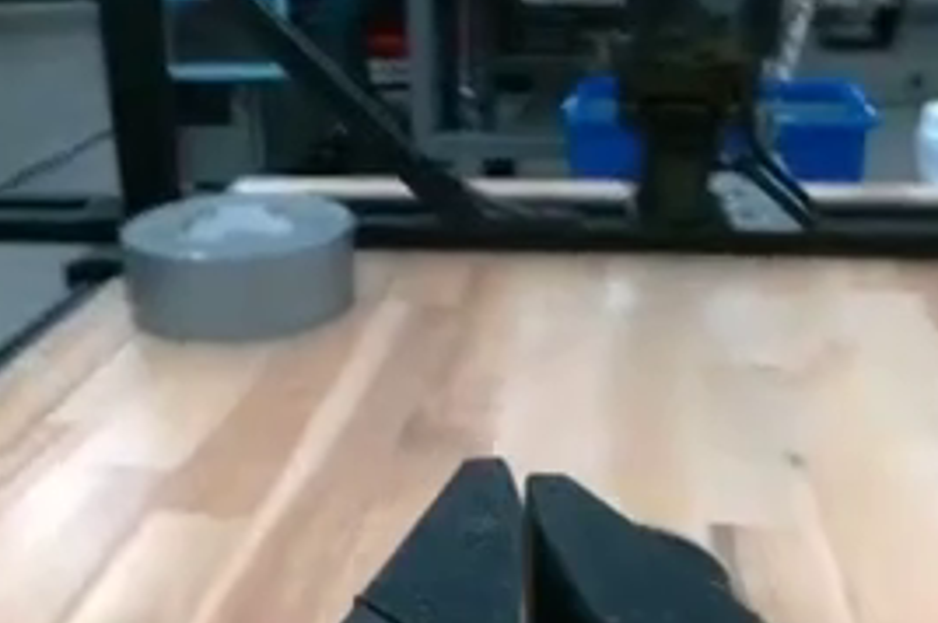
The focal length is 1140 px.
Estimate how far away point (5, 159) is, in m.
4.334
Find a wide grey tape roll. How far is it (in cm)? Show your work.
Position in the image: (243, 260)
Opposite edges: (127, 267), (351, 267)
Apparent span = 351 - 127 = 224 px
Physical span: about 12.6 cm
Depth = focal length * physical span / apparent span = 1140 * 12.6 / 224 = 64.1 cm
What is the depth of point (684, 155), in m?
0.719
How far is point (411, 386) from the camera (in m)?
0.565
